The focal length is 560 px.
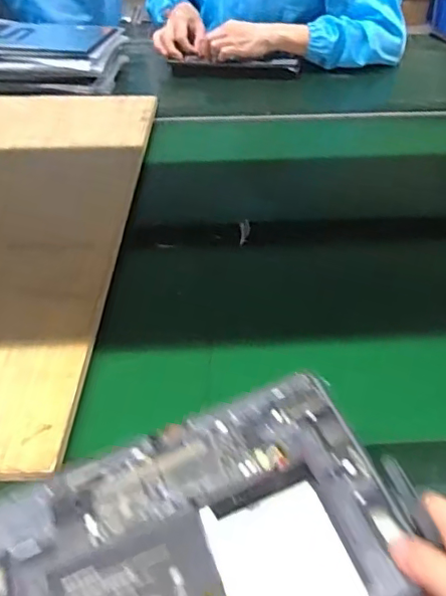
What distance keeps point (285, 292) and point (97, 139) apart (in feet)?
1.255

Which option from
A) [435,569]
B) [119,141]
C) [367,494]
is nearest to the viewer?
[435,569]

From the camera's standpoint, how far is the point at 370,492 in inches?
14.20

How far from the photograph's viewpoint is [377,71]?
108.6 cm

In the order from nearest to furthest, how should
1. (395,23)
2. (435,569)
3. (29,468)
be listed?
(435,569) < (29,468) < (395,23)

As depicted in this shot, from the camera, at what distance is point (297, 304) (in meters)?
0.794

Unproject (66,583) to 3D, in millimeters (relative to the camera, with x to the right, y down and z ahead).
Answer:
(-93, 173, 354)

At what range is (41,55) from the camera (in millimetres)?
1004

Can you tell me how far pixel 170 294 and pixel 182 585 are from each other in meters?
0.477

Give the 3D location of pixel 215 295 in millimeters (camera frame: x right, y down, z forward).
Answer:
(-9, -3, 796)

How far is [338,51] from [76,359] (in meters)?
0.796

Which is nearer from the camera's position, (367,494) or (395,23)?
(367,494)

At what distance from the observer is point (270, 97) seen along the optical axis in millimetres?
1106

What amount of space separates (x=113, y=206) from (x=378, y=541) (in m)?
0.554

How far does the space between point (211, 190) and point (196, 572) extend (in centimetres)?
70.5

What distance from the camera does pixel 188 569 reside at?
1.140ft

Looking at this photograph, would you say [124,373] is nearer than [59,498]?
No

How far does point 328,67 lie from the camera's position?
1.073 m

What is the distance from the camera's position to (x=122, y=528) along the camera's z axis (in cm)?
37.3

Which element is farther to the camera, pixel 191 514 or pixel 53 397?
pixel 53 397

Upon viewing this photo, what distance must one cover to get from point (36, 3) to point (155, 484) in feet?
4.978

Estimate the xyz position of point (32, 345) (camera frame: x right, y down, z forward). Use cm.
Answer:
(-19.2, 4.8, 59.3)

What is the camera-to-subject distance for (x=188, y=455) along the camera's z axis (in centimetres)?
40.0
